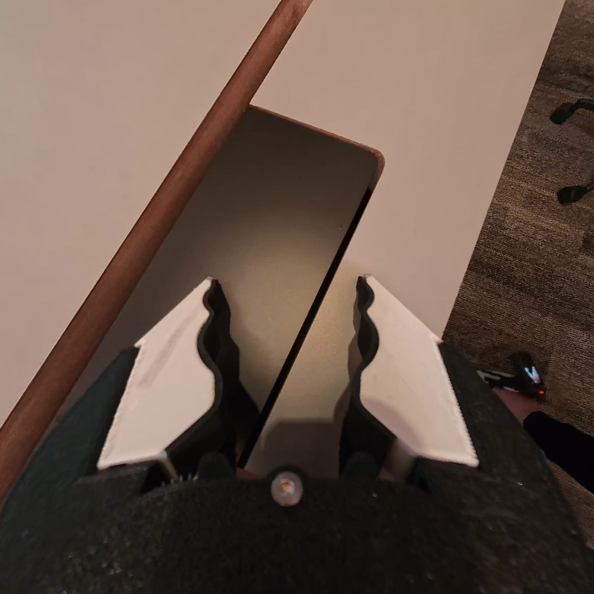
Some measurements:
[INFO] point-to-point distance the spot at pixel (302,11)–the spot at pixel (78,342) (centimetres): 26.8
[INFO] spatial distance the spot at pixel (527,367) to the spot at pixel (194,394) (centimetres): 103.3
[INFO] the spot at pixel (527,367)/the spot at pixel (431,226) farther from lens: spot at pixel (527,367)
